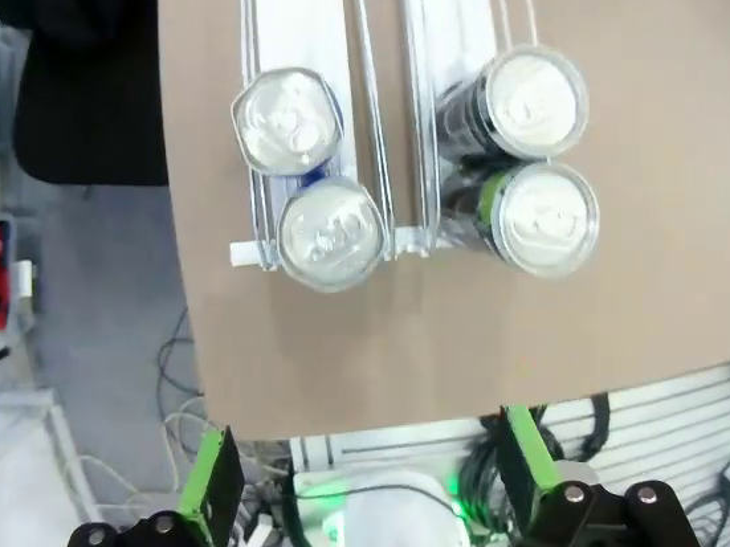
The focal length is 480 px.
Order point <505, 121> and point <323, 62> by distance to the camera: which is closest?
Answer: point <505, 121>
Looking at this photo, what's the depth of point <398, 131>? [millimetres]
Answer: 355
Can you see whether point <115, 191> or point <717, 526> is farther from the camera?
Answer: point <115, 191>
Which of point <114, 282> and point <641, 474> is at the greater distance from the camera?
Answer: point <114, 282>
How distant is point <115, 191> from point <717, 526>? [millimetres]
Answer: 1658
